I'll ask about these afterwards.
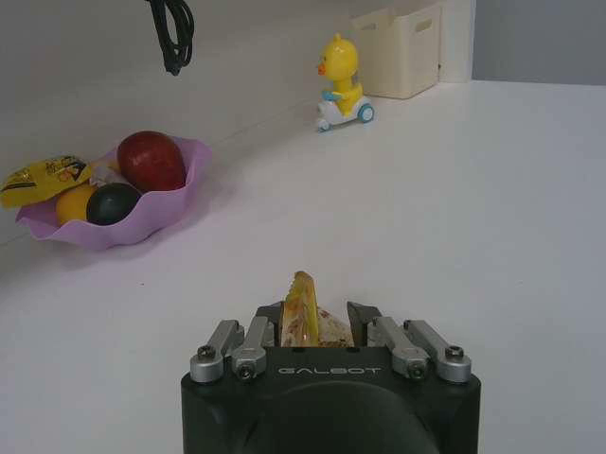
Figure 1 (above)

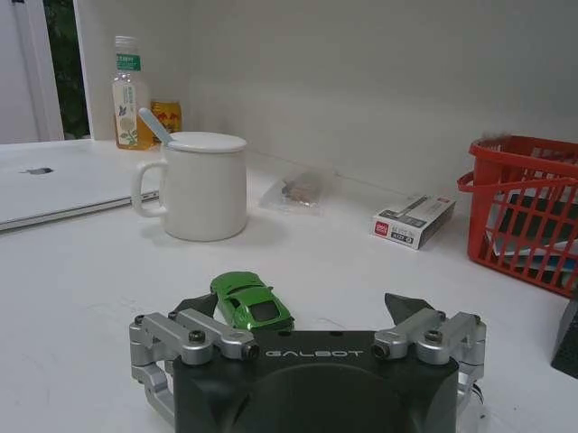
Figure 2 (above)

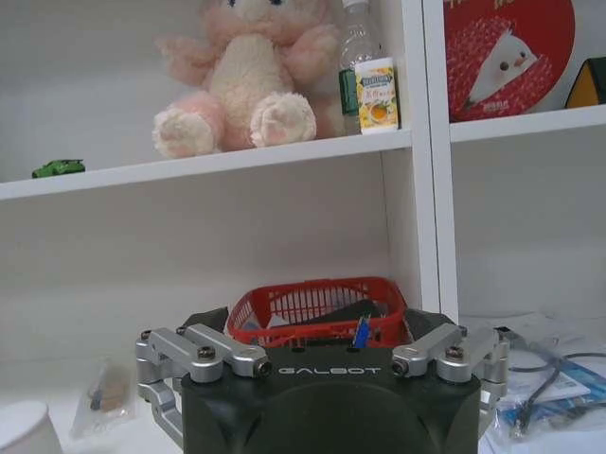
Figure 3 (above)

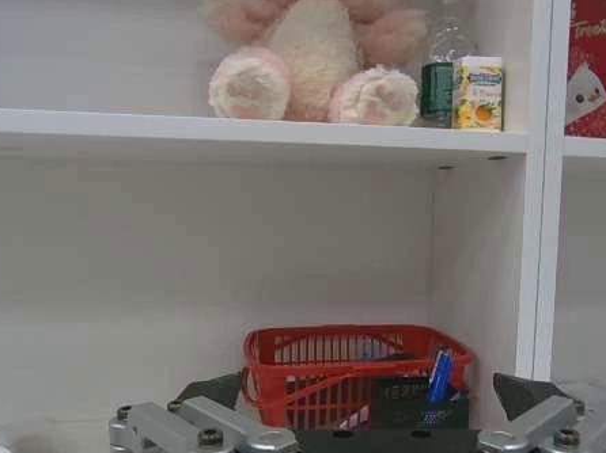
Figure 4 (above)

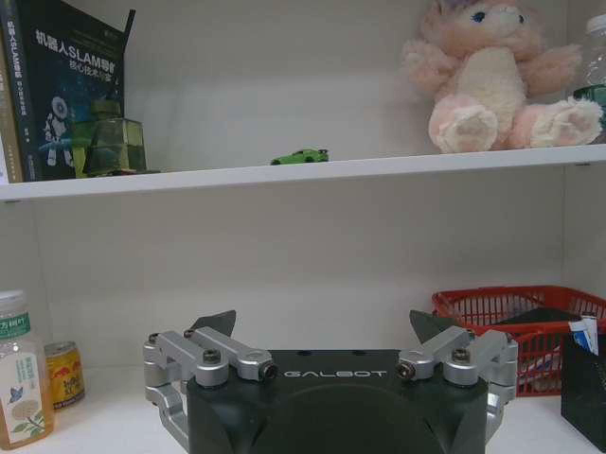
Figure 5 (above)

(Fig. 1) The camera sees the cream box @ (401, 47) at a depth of 55.6 cm.
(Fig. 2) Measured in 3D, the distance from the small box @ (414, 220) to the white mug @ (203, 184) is 23.5 cm.
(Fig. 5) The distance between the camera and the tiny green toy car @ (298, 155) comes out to 50.4 cm.
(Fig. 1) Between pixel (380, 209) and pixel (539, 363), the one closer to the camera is pixel (539, 363).
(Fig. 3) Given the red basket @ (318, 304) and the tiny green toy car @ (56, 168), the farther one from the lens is the red basket.
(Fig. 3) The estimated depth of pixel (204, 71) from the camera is 50.7 cm.
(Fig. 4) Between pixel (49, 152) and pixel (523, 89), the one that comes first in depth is pixel (523, 89).
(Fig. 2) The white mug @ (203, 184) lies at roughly 33.6 cm from the camera.
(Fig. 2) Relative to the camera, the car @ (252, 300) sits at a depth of 23.4 cm.
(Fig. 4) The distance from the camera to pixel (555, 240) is 48.9 cm.
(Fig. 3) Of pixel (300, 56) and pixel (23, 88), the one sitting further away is pixel (23, 88).
